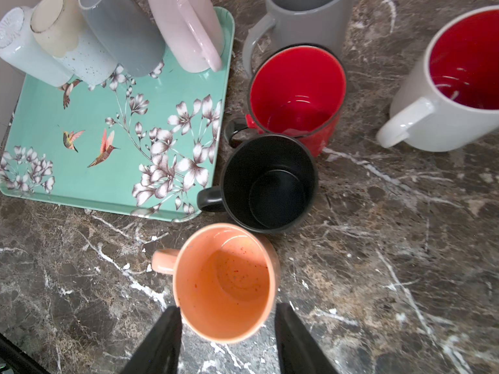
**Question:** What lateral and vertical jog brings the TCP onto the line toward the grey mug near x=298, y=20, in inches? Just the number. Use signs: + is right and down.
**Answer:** [2.5, -5.0]

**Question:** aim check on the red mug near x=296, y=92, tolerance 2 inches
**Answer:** No.

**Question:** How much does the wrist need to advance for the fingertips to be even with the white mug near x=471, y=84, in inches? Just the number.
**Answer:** 6.9

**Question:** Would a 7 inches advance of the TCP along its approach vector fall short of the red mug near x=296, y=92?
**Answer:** Yes.

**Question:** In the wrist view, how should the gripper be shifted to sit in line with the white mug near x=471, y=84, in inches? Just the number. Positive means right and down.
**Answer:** [9.6, -3.2]

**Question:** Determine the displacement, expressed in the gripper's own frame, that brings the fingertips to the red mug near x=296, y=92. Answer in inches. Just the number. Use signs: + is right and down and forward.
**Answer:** [3.3, -2.8, 8.5]

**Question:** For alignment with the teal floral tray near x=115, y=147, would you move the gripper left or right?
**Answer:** left

